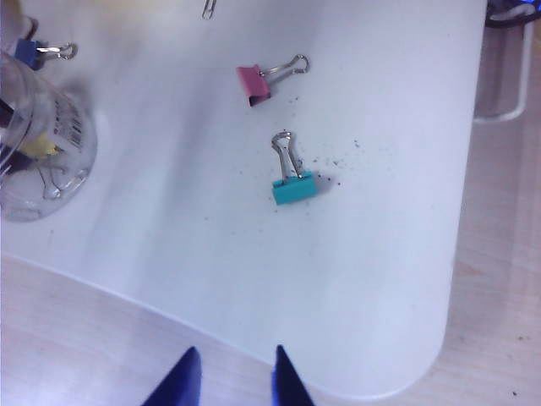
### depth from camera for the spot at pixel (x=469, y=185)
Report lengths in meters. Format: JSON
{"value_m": 0.280}

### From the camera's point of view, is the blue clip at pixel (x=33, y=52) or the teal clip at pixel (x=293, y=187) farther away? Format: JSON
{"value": "blue clip"}

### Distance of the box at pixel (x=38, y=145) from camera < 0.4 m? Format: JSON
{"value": true}

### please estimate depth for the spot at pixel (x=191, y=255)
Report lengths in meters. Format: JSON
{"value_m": 0.242}

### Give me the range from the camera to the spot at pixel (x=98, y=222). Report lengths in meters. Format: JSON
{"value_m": 0.262}

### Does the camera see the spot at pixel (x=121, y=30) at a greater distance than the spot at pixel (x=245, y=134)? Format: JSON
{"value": true}

